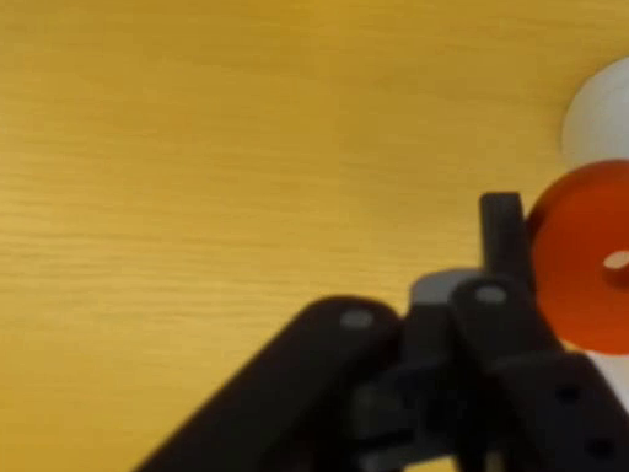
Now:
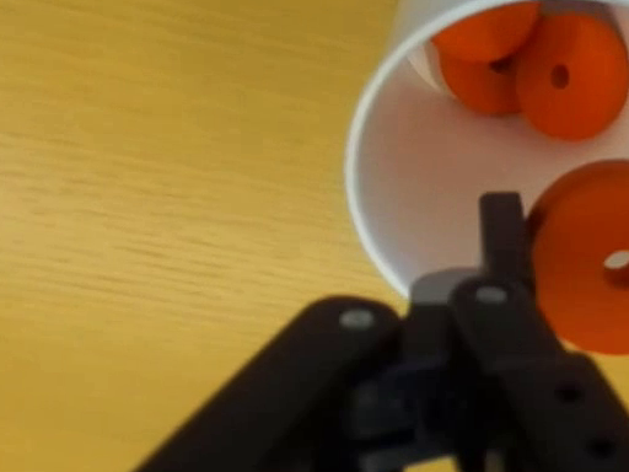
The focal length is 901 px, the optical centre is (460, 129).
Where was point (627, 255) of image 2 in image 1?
moved
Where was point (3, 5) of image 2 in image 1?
[229, 178]
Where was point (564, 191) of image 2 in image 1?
on the gripper
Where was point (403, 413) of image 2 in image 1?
on the gripper
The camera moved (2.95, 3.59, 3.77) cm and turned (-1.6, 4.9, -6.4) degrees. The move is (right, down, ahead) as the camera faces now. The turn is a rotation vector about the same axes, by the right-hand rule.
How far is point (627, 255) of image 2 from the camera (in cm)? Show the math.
Match in image 1: it moved, so can't triangulate
Depth by eye ≈ 16.5 cm
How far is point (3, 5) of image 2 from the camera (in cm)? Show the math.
Match in image 1: (229, 178)
Lens distortion: small
Corrected for the turn = (229, 178) rotated by (1.6, -4.9, 6.4) degrees = (142, 123)
Shift in x = 142 − 3 = 139 px
Pixels from centre = 142 − 460 = -318 px
Depth = (focal length × move right − pixels from centre × move ahead) / shift = (901 × 2.95 − (-318) × 3.77) / 139 = (2657.95 − (-1198.86)) / 139 = 3856.81 / 139 = 27.7 cm
